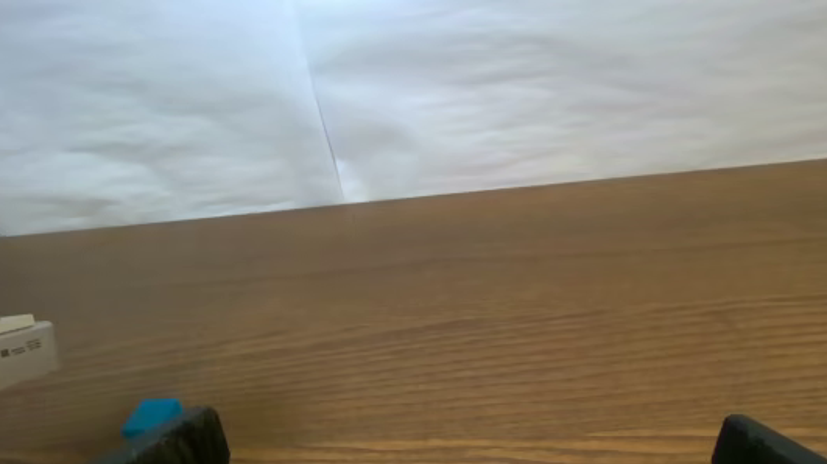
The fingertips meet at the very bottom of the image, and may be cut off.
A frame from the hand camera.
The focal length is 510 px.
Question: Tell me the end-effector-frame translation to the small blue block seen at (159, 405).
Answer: 21.0 cm to the left, 15.9 cm down and 18.5 cm forward.

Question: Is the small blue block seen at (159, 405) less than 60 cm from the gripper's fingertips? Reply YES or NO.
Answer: YES.

